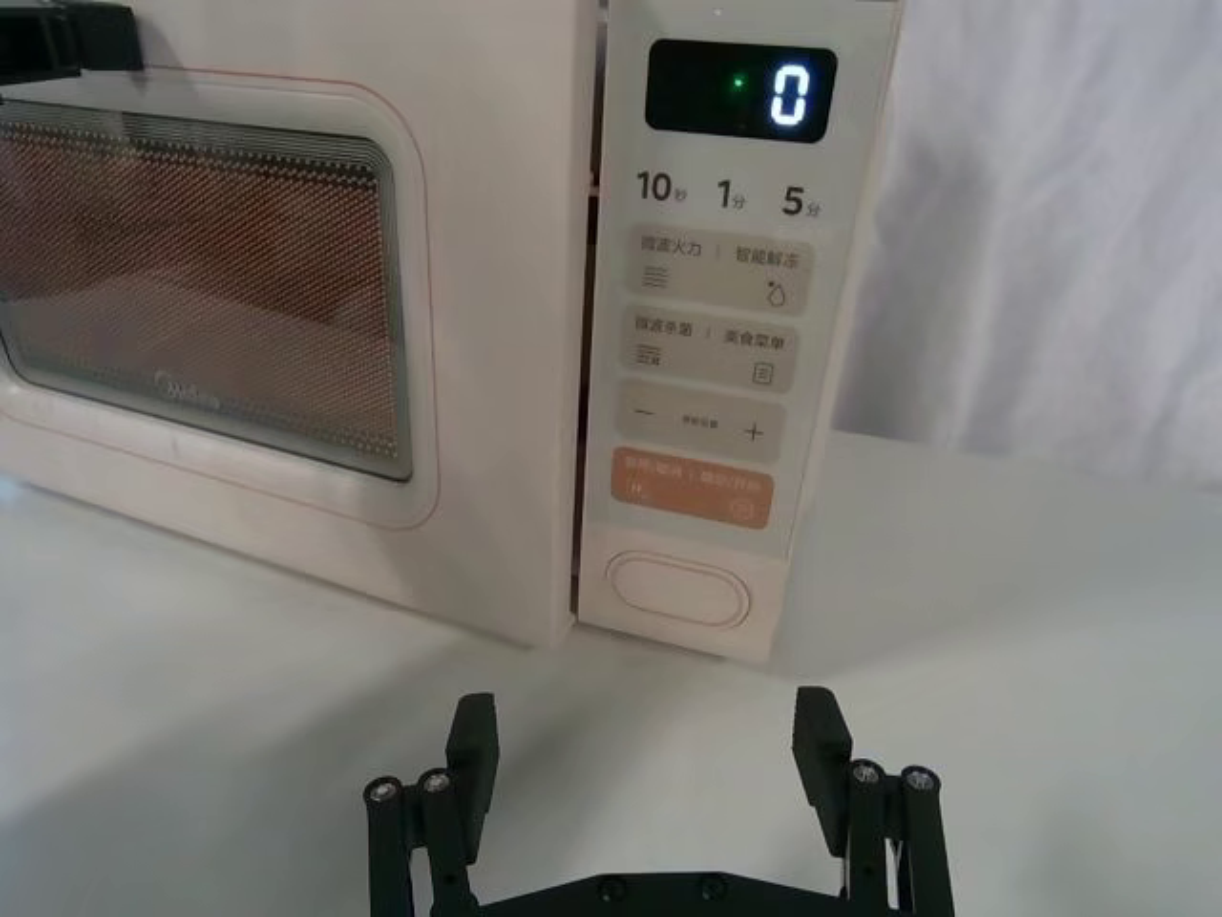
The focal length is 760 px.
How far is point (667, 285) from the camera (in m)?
0.24
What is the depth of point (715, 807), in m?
0.26
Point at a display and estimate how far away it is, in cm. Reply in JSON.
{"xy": [711, 86], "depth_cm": 21.4}
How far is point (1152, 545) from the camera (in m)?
0.43
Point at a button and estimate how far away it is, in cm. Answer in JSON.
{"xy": [659, 583], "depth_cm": 29.8}
